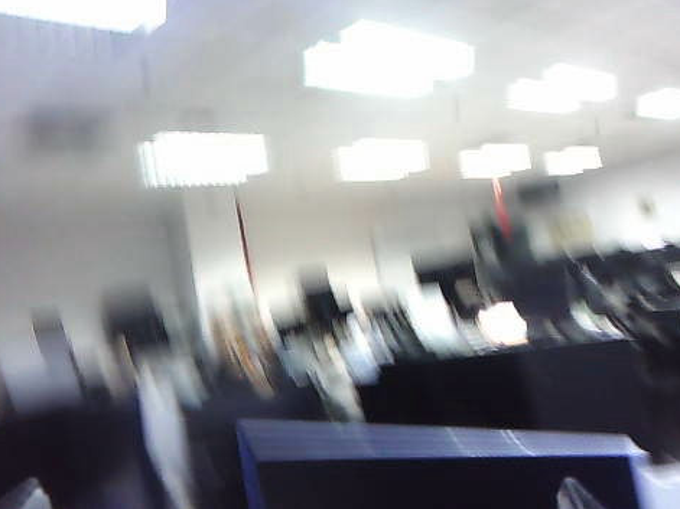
From the lens, the surface at 543,51 is about 3830 mm away.
Measured in 3D, the distance from the surface at 480,374 to the surface at 543,51 is 3303 mm.
Depth-wise, the surface at 77,31 exceeds the surface at 491,473 by 2339 mm.
The camera is separated from the surface at 477,457 by 617 mm.
Out of the surface at 386,476 and the surface at 480,374, closest to the camera is the surface at 386,476.
Relative to the camera, the surface at 474,371 sits at a depth of 1018 mm.
